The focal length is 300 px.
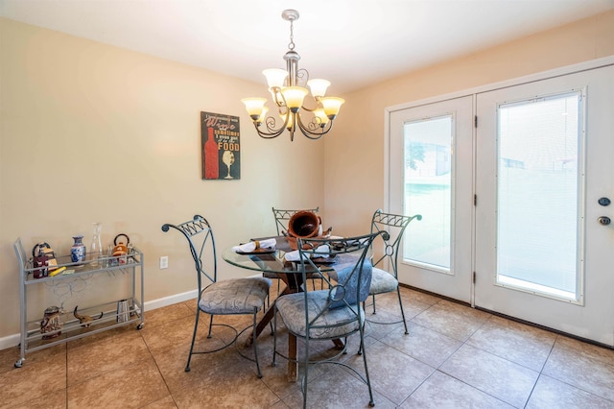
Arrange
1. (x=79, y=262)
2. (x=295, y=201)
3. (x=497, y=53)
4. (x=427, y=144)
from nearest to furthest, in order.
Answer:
(x=79, y=262) → (x=497, y=53) → (x=427, y=144) → (x=295, y=201)

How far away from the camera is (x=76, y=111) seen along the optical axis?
2424 millimetres

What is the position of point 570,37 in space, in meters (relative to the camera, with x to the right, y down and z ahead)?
(1.97, -1.25, 2.26)

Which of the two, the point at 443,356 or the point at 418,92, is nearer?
the point at 443,356

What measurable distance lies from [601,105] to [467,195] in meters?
1.10

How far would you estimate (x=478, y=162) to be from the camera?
9.04 feet

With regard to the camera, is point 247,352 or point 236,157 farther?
point 236,157

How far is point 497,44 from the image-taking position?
257 centimetres

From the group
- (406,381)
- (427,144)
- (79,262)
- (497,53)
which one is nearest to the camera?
(406,381)

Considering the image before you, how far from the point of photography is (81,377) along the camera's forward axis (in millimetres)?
1882

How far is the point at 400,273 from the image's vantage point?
11.3ft

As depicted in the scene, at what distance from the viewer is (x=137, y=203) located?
2.74 m

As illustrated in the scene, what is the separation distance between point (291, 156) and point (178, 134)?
4.56 feet

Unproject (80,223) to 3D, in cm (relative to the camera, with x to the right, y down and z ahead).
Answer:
(-186, 15, 247)

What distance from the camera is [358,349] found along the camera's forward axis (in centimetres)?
217

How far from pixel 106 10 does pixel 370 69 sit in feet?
7.54

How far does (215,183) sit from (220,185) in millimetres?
57

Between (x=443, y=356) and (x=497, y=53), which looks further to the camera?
(x=497, y=53)

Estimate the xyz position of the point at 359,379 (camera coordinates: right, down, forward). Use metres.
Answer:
(0.32, 1.07, 1.84)

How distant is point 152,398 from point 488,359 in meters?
2.13

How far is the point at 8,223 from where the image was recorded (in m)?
2.19

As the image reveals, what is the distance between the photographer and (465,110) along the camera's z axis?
2.82 meters

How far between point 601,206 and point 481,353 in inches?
53.6
